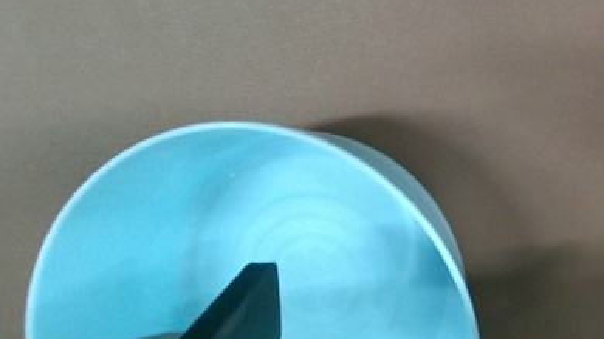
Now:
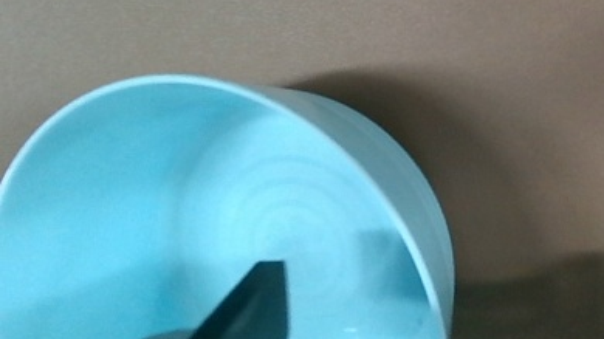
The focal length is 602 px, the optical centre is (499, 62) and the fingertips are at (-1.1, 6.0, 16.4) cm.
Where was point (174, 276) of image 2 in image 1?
[190, 303]
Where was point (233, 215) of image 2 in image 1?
[252, 248]
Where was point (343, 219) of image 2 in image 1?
[359, 248]
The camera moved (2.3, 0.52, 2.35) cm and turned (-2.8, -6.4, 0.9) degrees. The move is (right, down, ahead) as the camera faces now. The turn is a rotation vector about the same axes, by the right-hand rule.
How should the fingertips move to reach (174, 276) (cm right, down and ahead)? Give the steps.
Match in image 1: (190, 303)
Lens distortion: small
Corrected for the turn = (190, 303) rotated by (2.8, 6.4, -0.9) degrees = (278, 263)
Shift in x = 278 - 174 = 104 px
Pixels from centre = 278 - 499 = -221 px
Depth = (focal length × move right - pixels from centre × move ahead) / shift = (602 × 2.3 - (-221) × 2.35) / 104 = (1384.6 - (-519.35)) / 104 = 1903.95 / 104 = 18.3 cm
Right of the camera ≈ -10.0 cm
Down from the camera ≈ 6.6 cm
From the fingertips = (right, down, depth) - fingertips = (-10.0, 6.6, 18.3) - (-1.1, 6.0, 16.4) = (-8.9, 0.6, 1.9) cm
If I closed now, would that point be between the fingertips? no
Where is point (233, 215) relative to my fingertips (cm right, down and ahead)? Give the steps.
Match in image 1: (252, 248)
Lens distortion: small
Corrected for the turn = (252, 248) rotated by (2.8, 6.4, -0.9) degrees = (333, 213)
Shift in x = 333 - 233 = 100 px
Pixels from centre = 333 - 499 = -166 px
Depth = (focal length × move right - pixels from centre × move ahead) / shift = (602 × 2.3 - (-166) × 2.35) / 100 = (1384.6 - (-390.1)) / 100 = 1774.7 / 100 = 17.7 cm
Right of the camera = (x - centre x) × depth / focal length = (233 - 499) × 17.7 / 602 = -7.8 cm
Down from the camera = (y - centre y) × depth / focal length = (215 - 62) × 17.7 / 602 = 4.5 cm
From the fingertips = (right, down, depth) - fingertips = (-7.8, 4.5, 17.7) - (-1.1, 6.0, 16.4) = (-6.7, -1.5, 1.3) cm
If I closed now, would that point be between the fingertips? no
